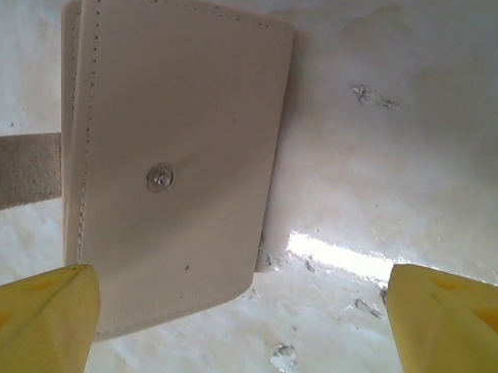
Relative to my gripper, is the tan card holder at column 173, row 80 on the left or the right?

left

Using the camera on my hand, how far up or down is the tan card holder from where I point?

up by 1.4 inches

Give the along-axis distance from the fingertip plane to the tan card holder.

around 1.6 inches

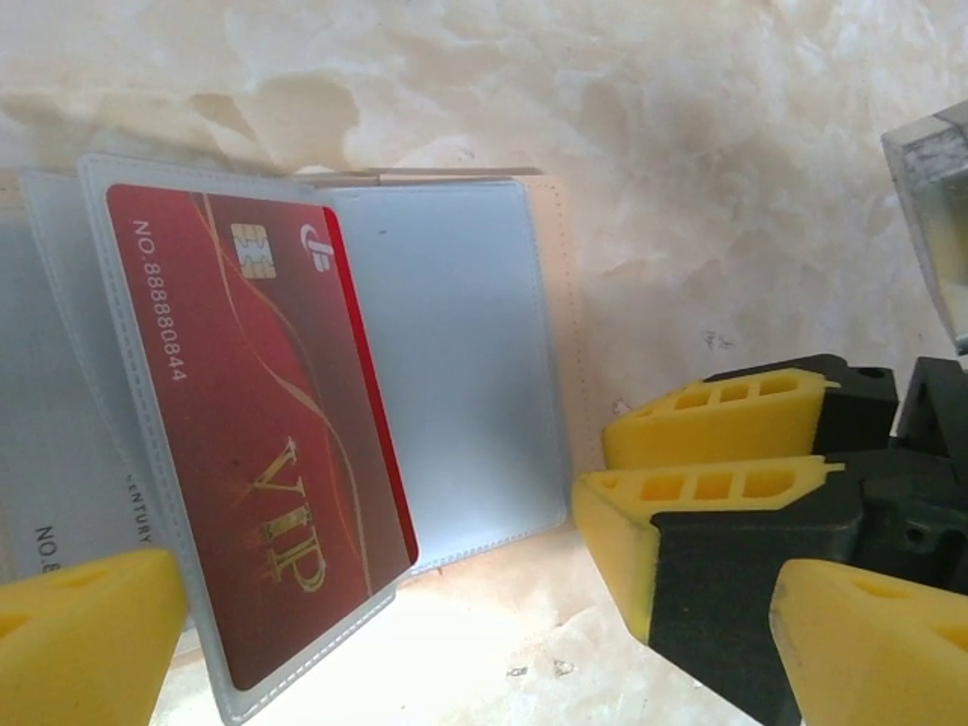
Relative to my gripper, is the red credit card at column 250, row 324 on the left or the right?

left

Using the camera on my hand, how far up or down is the red credit card from where I point?

up by 1.2 inches

Give the along-axis distance from the fingertip plane to the red credit card.

around 1.3 inches

